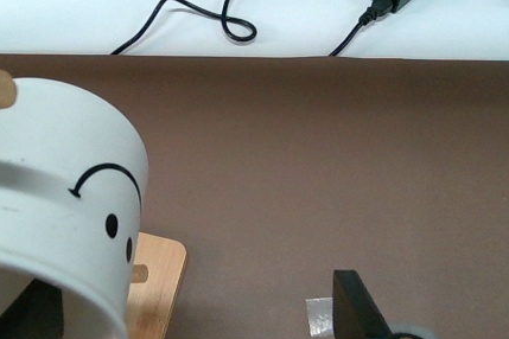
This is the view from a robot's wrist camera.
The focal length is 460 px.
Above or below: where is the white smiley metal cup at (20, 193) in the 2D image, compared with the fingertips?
above
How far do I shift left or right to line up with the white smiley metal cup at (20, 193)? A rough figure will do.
53 mm left
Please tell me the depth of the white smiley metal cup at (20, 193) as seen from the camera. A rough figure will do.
138 mm
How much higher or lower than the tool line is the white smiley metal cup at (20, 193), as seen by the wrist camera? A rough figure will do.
39 mm up
